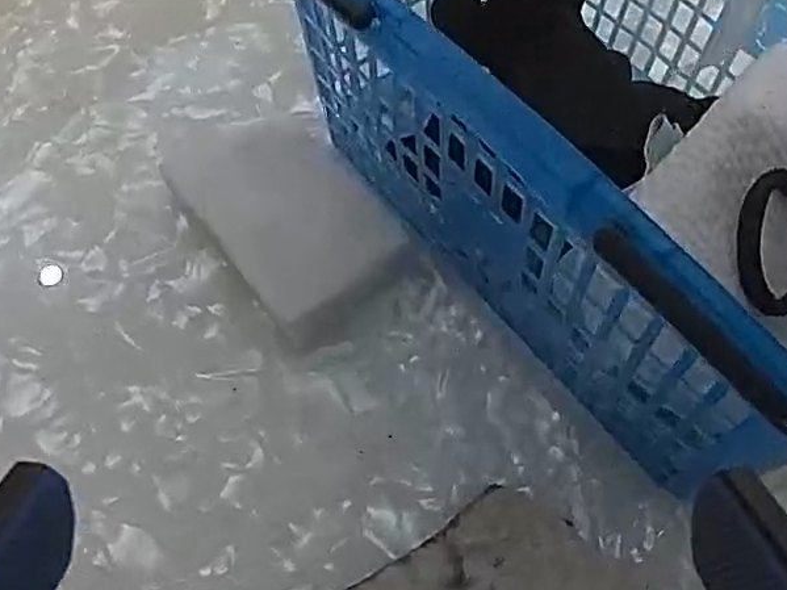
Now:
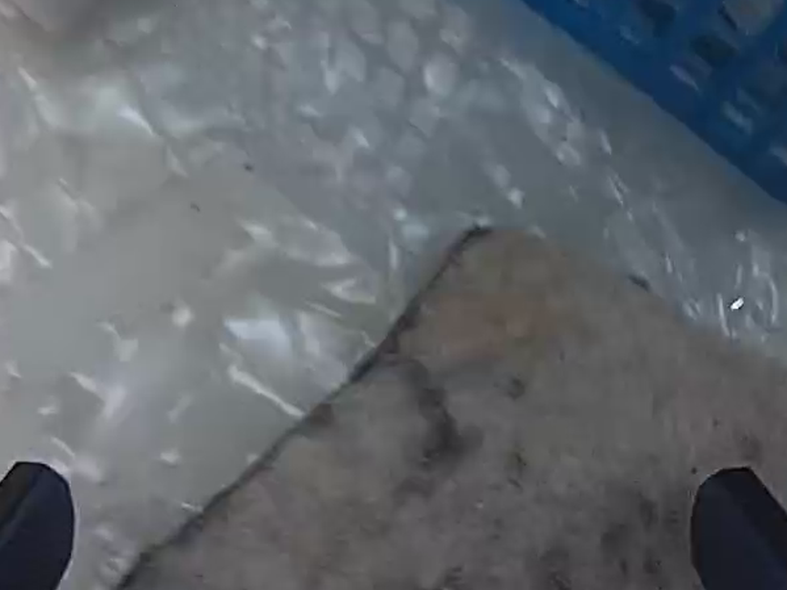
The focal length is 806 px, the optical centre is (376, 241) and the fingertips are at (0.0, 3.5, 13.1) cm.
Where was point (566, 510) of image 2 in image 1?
out of view
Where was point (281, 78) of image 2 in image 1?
[413, 389]
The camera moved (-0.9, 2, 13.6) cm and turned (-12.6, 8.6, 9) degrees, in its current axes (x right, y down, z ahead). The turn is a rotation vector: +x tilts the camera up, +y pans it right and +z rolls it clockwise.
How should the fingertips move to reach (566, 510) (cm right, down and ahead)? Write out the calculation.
Match in image 1: out of view, so can't triangulate
Depth ≈ 11.5 cm
Right of the camera ≈ 2.9 cm
Down from the camera ≈ 4.1 cm
From the fingertips = (right, down, depth) - fingertips = (2.9, 4.1, 11.5) - (0.0, 3.5, 13.1) = (2.9, 0.6, -1.6) cm
Between the fingers? maybe
